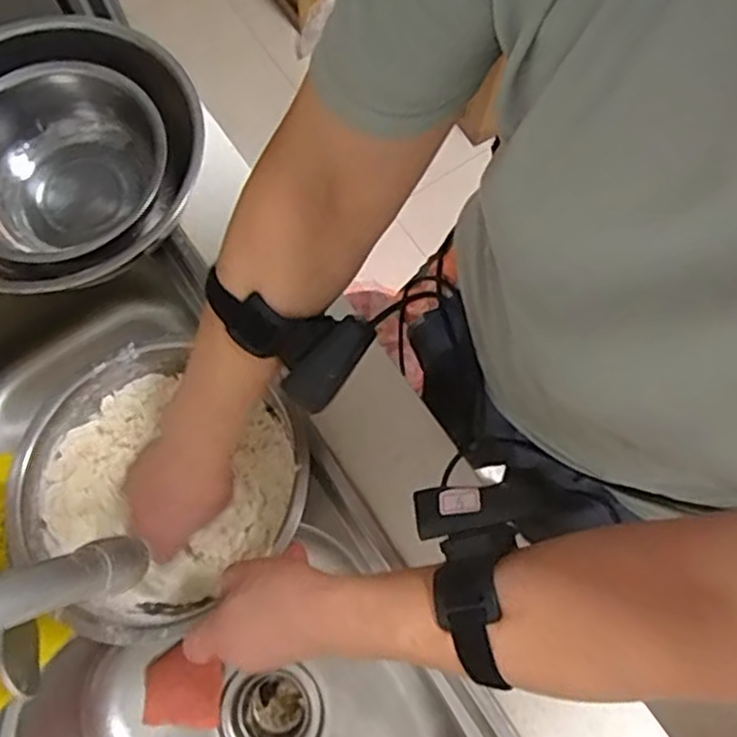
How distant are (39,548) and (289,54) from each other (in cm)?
177.1

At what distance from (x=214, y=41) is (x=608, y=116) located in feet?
6.230

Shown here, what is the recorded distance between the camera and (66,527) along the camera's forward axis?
22.96 inches

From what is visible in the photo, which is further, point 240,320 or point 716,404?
point 240,320

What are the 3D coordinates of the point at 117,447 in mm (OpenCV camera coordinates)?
(-227, 70, 616)

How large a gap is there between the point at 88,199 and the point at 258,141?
1376 mm

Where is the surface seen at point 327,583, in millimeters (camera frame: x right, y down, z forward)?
(-25, 130, 423)

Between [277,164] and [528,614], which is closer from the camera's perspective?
[528,614]

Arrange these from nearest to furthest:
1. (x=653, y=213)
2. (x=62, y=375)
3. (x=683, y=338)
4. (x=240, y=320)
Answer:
1. (x=653, y=213)
2. (x=683, y=338)
3. (x=240, y=320)
4. (x=62, y=375)

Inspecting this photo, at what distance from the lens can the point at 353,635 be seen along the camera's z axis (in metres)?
0.405

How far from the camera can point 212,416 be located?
1.508 feet

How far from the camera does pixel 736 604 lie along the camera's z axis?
303 millimetres

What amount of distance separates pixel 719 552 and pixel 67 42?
66.5 cm

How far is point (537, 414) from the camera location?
1.660 ft

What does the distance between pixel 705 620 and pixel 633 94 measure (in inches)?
8.85

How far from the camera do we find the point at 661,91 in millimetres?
222

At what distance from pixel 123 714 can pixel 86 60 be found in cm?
66.4

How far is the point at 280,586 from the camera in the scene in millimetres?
435

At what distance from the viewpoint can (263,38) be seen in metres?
1.931

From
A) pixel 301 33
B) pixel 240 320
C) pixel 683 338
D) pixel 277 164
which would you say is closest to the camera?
pixel 683 338

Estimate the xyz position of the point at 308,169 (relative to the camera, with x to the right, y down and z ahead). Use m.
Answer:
(-0.034, -0.112, 0.373)

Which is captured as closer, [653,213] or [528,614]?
[653,213]

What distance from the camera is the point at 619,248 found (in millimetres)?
289
